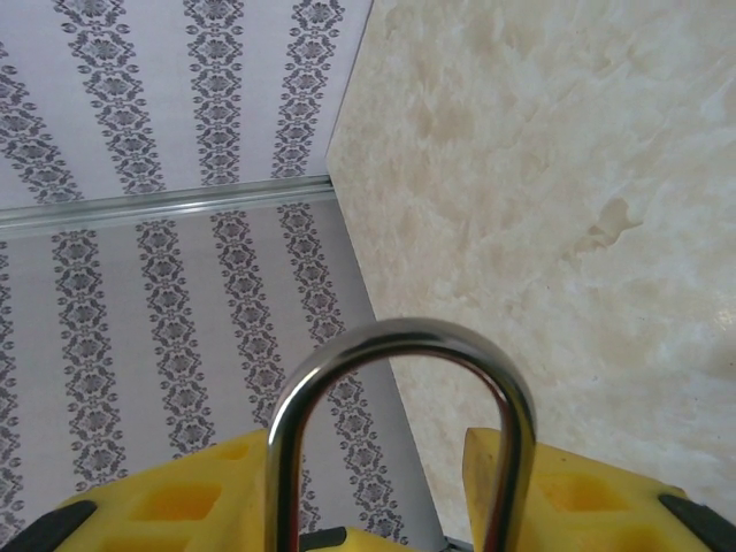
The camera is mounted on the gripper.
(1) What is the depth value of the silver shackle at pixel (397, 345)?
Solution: Estimated at 2.4 inches.
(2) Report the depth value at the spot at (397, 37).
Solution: Its depth is about 21.9 inches.
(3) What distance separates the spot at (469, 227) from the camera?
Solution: The camera is 19.3 inches from the spot at (469, 227).
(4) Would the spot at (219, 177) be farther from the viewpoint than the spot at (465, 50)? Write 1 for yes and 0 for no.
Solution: 1
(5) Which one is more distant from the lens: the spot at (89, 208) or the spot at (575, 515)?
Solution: That would be the spot at (89, 208).
